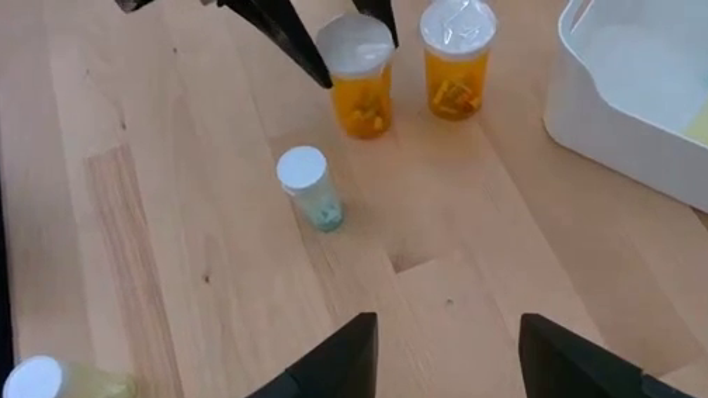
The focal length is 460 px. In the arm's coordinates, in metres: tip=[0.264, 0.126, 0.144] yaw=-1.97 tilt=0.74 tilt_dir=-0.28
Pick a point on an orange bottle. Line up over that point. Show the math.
Orange bottle: at (361, 82)
Going straight down, the gripper lands at: (462, 389)
Gap right in the picture: about -0.053 m
Gap up in the picture: about 0.169 m
Picture right, in the arm's axes = (cos(yaw), sin(yaw)) = (cos(-1.97), sin(-1.97)) = (-0.389, -0.921)
Picture up, in the arm's axes = (-sin(yaw), cos(yaw)) = (0.921, -0.389)
Move = gap right * picture right + gap up * picture up = -0.053 * (-0.389, -0.921) + 0.169 * (0.921, -0.389) = (0.176, -0.017) m
Goal = tip + move = (0.264, 0.126) + (0.176, -0.017) = (0.440, 0.109) m
Distance to move = sqrt(0.176^2 + (-0.017)^2) = 0.177 m
Lined up before moving (within 0.02 m)? 0.177 >= 0.02, so no
